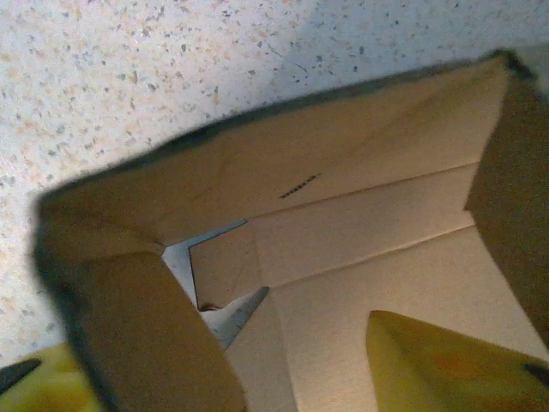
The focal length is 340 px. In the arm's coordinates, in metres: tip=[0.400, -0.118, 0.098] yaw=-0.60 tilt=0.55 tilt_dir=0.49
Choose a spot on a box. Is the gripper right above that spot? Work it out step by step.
Box: at (353, 182)
Where the gripper would land: (236, 273)
Gap right in the image ≈ 0.062 m
Gap up in the image ≈ 0.048 m
Image right, in the arm's axes = (cos(yaw), sin(yaw)) = (cos(-0.60), sin(-0.60)) = (0.825, -0.565)
Image up, in the arm's axes = (-sin(yaw), cos(yaw)) = (0.565, 0.825)
Move = gap right * image right + gap up * image up = 0.062 * (0.825, -0.565) + 0.048 * (0.565, 0.825) = (0.078, 0.005) m
Goal = tip + move = (0.400, -0.118) + (0.078, 0.005) = (0.478, -0.113) m
Distance to move = sqrt(0.078^2 + 0.005^2) = 0.078 m
Lined up (within 0.02 m)? 0.078 >= 0.02, so no
